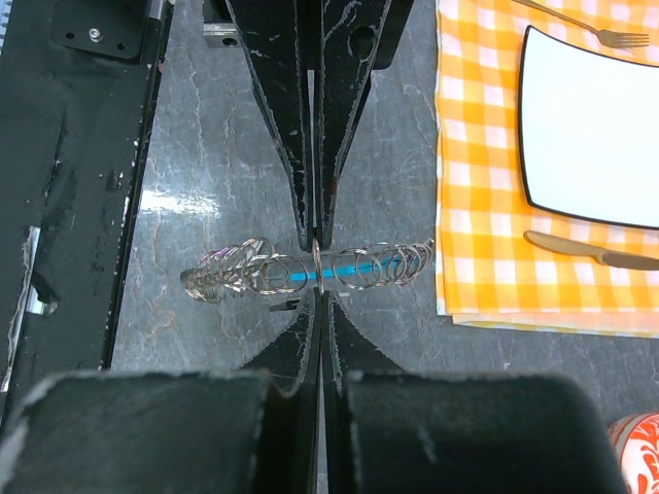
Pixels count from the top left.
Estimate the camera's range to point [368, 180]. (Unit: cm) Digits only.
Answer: 40.3
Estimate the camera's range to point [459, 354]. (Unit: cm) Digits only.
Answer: 39.8
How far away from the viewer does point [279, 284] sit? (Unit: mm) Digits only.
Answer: 191
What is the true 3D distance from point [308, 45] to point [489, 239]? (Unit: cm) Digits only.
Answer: 35.5
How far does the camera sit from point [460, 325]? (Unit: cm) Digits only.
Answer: 40.4
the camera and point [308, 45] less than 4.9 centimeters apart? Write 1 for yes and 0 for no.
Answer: 0
